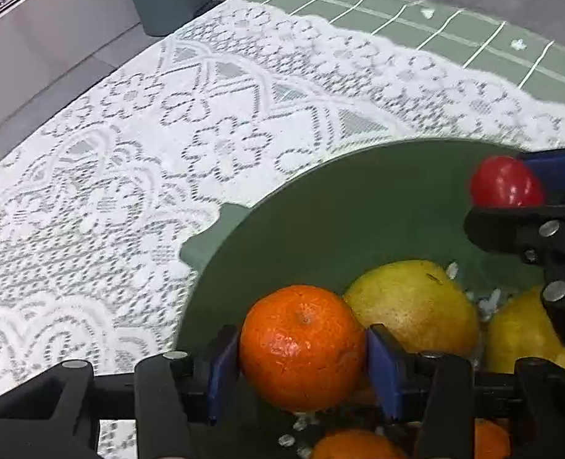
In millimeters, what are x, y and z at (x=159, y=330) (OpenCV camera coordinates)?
(-70, 57, 252)

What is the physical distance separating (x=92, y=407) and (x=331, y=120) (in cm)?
27.6

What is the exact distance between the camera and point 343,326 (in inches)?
5.44

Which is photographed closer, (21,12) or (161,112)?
(161,112)

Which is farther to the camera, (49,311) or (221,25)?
(221,25)

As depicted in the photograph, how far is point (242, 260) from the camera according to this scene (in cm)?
18.1

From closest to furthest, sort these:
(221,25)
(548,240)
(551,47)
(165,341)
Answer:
(548,240) → (165,341) → (551,47) → (221,25)

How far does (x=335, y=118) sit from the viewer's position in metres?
0.326

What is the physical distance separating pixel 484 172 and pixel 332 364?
9.4 centimetres

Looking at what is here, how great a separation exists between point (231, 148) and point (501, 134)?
7.63 inches

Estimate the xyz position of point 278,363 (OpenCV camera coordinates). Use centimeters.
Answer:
(-0.1, 3.9, 13.2)

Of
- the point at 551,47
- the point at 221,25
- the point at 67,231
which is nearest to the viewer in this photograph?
the point at 67,231

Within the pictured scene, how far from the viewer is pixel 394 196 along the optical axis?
20.2 centimetres

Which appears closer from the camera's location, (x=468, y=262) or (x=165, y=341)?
(x=468, y=262)

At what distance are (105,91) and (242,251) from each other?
0.322 m

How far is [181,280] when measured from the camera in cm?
26.9

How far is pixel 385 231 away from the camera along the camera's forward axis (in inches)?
8.33

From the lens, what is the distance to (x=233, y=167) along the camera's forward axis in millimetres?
319

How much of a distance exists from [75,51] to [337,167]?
1.433 m

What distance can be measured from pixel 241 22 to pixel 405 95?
0.706 feet

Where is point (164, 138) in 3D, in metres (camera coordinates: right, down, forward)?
(-0.094, -0.073, 0.355)

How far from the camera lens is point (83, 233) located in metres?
0.309

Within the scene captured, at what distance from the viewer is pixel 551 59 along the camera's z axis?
13.08 inches
